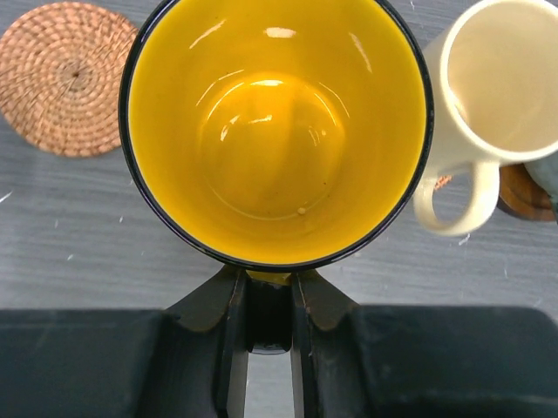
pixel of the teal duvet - no teal duvet visible
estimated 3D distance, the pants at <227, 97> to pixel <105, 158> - no pants visible
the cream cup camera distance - 197 millimeters
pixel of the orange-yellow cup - <275, 131>
